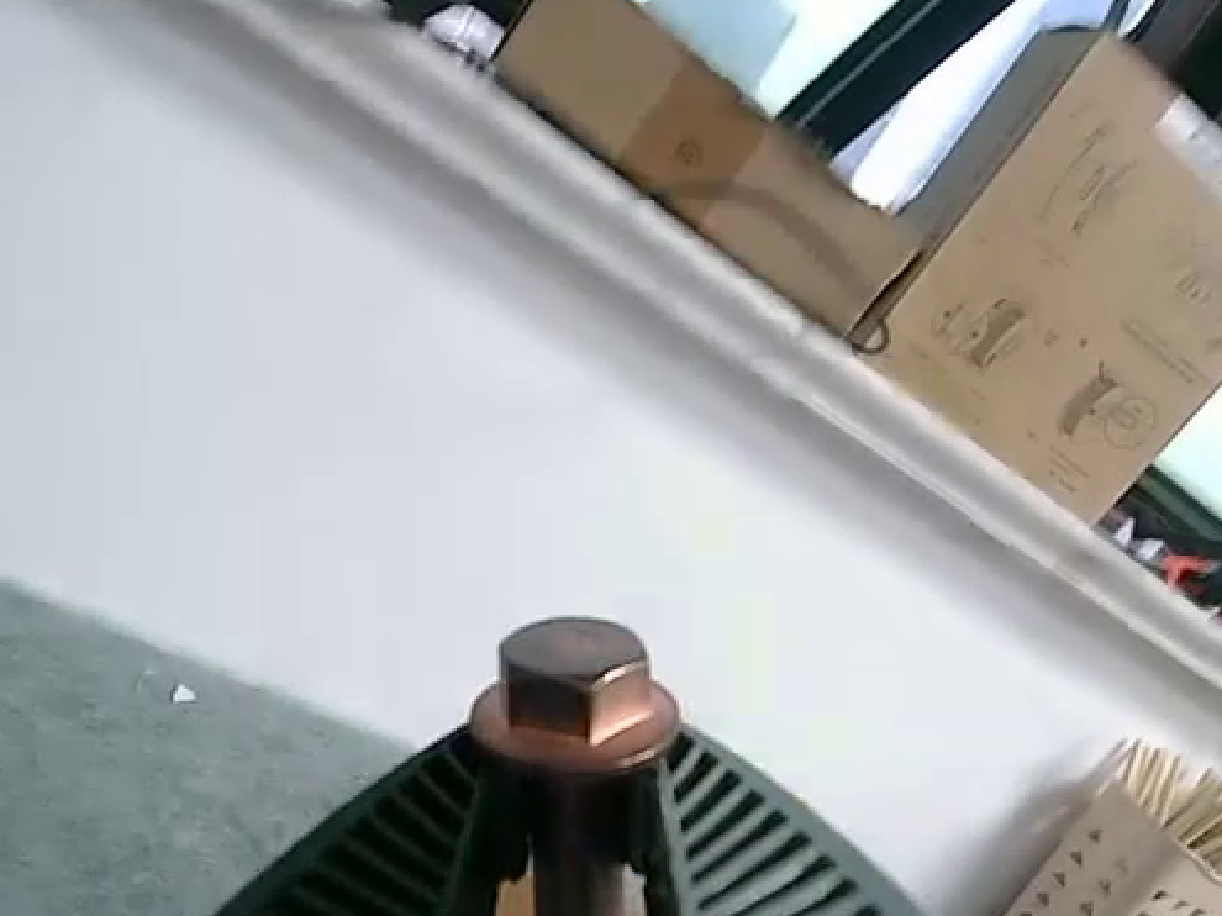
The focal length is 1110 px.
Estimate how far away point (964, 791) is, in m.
0.657
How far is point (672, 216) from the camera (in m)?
0.451
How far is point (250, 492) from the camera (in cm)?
47.0
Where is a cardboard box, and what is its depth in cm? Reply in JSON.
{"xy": [583, 55], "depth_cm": 42.7}
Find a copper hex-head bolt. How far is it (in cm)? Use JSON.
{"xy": [578, 714], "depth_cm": 11.6}
